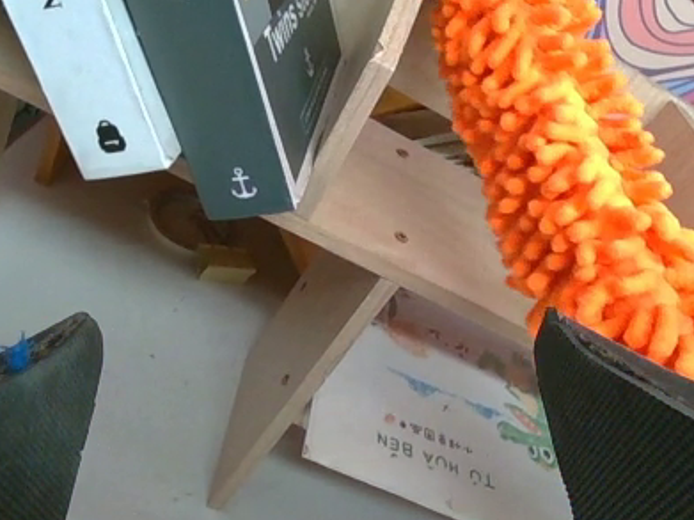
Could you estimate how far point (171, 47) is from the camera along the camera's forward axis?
0.25 m

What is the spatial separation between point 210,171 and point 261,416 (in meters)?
0.23

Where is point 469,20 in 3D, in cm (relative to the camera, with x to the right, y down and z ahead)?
(5.4, -10.6, 30.8)

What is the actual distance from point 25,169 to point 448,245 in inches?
16.72

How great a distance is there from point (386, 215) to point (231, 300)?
0.30m

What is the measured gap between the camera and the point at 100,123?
0.26m

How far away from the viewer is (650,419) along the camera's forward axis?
0.324ft

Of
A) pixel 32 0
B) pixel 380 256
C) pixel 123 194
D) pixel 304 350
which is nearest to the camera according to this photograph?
pixel 32 0

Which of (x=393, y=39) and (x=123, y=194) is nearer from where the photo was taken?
(x=393, y=39)

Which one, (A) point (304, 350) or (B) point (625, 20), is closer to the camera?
(A) point (304, 350)

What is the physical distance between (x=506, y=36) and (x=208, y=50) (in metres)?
0.12

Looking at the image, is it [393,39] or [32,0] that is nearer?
[32,0]

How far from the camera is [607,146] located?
0.895ft

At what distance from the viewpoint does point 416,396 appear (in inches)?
18.11

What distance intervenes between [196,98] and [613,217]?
0.16 metres

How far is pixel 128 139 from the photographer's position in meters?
0.26

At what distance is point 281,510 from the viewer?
0.51 m

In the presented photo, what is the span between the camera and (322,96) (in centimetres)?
35.0

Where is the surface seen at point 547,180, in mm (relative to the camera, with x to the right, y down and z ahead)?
(75, -30, 263)

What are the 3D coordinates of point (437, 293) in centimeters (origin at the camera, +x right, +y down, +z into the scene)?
(4.6, 1.7, 36.1)

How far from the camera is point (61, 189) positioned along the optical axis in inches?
24.80

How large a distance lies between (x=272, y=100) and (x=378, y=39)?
53mm

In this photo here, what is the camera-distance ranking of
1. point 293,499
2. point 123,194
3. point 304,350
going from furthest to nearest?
point 123,194, point 293,499, point 304,350
